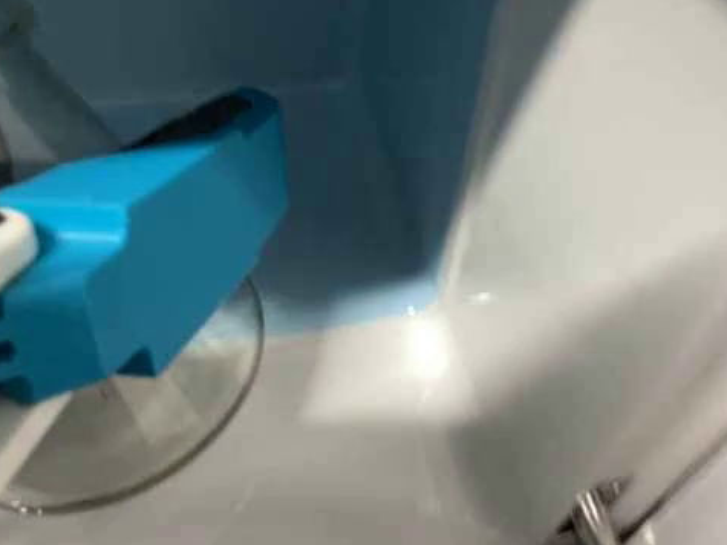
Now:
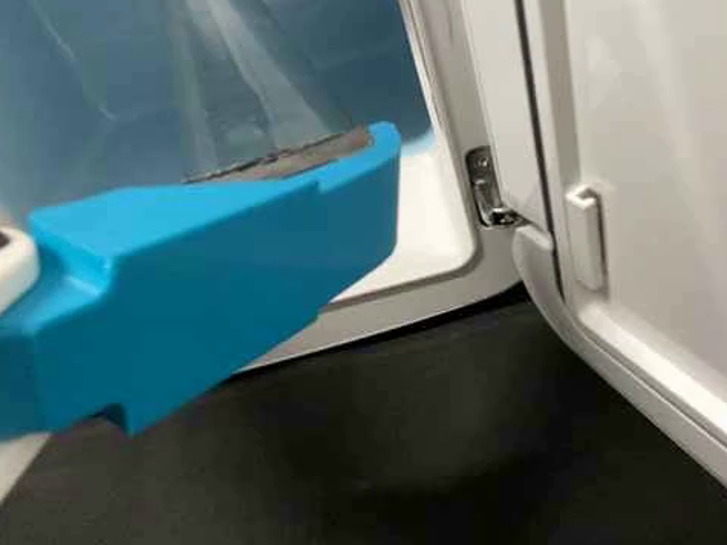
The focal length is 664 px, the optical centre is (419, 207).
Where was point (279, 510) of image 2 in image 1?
out of view
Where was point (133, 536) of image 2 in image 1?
out of view
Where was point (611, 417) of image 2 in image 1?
out of view
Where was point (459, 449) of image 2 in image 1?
out of view
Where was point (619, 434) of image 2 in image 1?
out of view
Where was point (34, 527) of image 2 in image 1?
out of view
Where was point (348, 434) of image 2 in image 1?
out of view
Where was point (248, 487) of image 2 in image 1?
out of view
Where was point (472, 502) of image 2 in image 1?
out of view
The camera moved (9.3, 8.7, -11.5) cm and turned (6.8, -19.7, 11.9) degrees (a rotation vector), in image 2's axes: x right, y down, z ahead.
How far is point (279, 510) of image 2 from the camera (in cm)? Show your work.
Same point in image 1: out of view, so can't triangulate
Estimated depth ≈ 22.7 cm
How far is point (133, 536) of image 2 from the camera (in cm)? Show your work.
Same point in image 1: out of view, so can't triangulate
Estimated depth ≈ 23.5 cm
